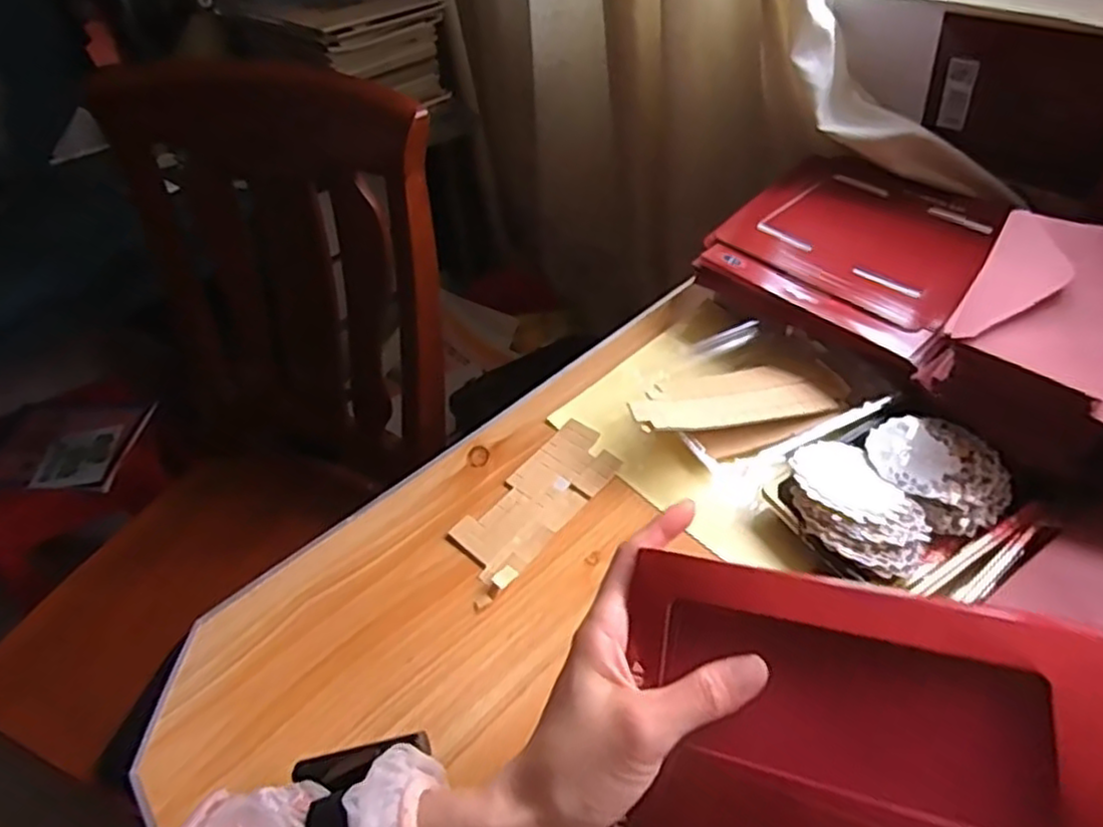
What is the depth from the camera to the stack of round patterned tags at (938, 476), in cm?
49.7
